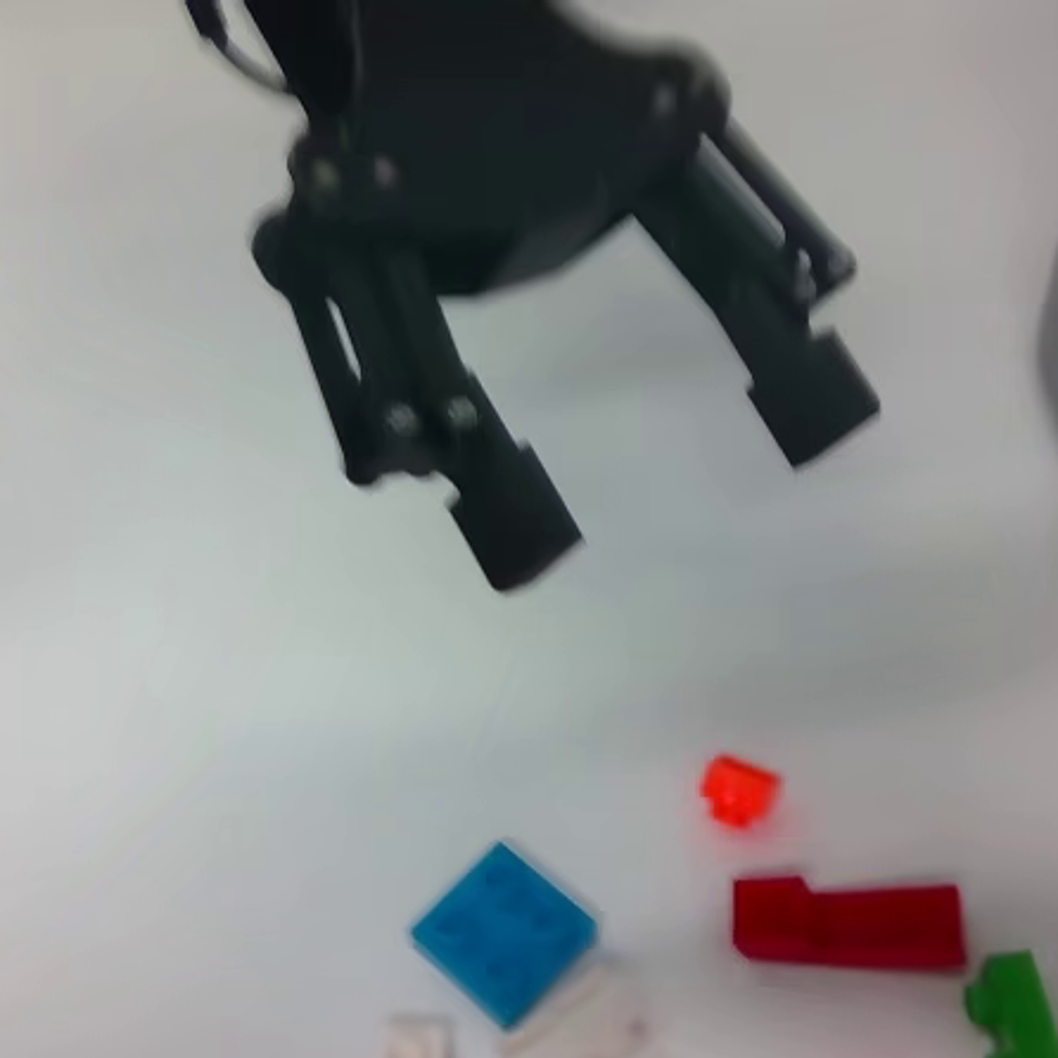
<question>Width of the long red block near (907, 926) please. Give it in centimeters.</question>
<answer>~1.7 centimeters</answer>
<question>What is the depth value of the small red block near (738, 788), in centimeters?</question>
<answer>~34.2 centimeters</answer>
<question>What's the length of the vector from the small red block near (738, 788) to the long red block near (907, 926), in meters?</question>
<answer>~0.047 meters</answer>
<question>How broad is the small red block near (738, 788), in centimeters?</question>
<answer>~1.6 centimeters</answer>
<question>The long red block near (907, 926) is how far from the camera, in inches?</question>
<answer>~12.6 inches</answer>
